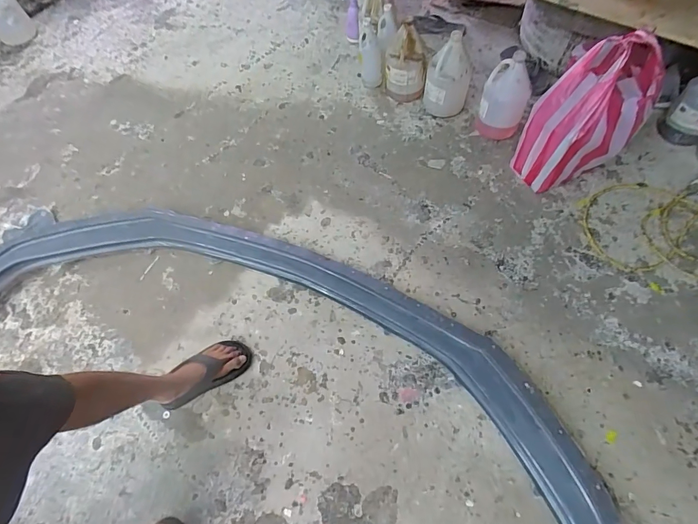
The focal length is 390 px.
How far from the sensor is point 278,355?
1.135m

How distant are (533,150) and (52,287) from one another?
1663 mm

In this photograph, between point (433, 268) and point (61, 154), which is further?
point (61, 154)

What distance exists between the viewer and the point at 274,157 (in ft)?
5.105

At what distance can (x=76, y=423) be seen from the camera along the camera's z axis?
28.62 inches

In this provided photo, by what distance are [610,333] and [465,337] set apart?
0.421 m

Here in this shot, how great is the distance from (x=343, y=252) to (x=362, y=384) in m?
0.425

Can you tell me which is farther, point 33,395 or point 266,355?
point 266,355

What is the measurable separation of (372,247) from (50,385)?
90.5 cm

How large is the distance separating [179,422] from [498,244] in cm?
107.4

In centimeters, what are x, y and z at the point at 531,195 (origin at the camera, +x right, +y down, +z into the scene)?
(62.0, -22.4, 133.0)

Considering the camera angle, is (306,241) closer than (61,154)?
Yes

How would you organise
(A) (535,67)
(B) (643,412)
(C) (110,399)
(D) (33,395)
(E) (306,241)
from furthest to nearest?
(A) (535,67) → (E) (306,241) → (B) (643,412) → (C) (110,399) → (D) (33,395)

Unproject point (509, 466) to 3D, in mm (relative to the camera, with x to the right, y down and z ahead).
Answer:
(395, 501, 960)

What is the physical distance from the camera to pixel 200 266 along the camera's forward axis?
1314 mm

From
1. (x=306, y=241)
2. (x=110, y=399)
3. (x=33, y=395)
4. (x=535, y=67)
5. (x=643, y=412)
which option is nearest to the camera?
(x=33, y=395)

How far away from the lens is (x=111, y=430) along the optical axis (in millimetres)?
1071

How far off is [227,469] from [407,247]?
2.663 ft

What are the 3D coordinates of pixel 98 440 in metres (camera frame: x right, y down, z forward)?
(-0.677, 0.483, 1.058)

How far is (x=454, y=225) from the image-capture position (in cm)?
129.0

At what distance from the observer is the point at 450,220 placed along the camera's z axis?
130.3 centimetres

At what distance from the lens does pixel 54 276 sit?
1350 mm

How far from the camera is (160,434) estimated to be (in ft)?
3.462
